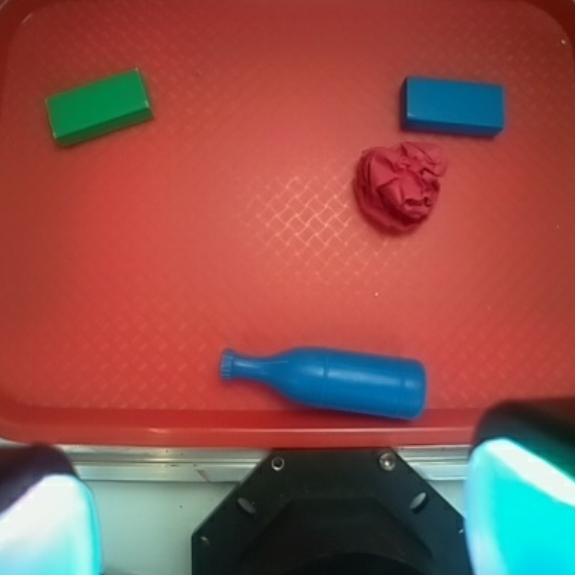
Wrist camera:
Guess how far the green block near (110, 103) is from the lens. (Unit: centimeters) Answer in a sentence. The green block near (110, 103) lies at roughly 29.8 centimeters from the camera.
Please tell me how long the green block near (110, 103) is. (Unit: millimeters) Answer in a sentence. Measured along its longest side, the green block near (110, 103) is about 61 millimeters.
